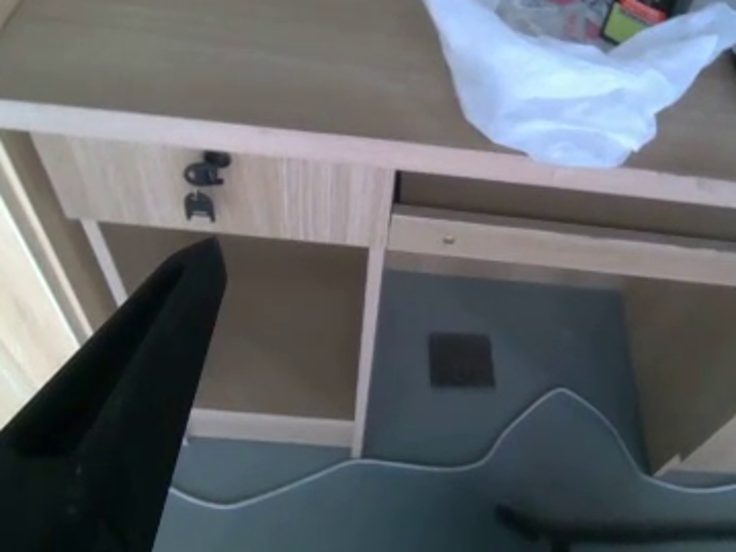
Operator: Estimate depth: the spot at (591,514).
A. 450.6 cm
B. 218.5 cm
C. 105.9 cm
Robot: C
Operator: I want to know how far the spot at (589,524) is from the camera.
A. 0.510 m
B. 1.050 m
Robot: B
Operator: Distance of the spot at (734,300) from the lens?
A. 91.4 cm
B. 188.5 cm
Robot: A
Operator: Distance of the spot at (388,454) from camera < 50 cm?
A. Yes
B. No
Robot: B
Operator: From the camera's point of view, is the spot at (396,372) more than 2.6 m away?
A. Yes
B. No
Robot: B
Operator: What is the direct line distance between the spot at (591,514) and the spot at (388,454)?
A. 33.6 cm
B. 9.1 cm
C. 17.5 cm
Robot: A
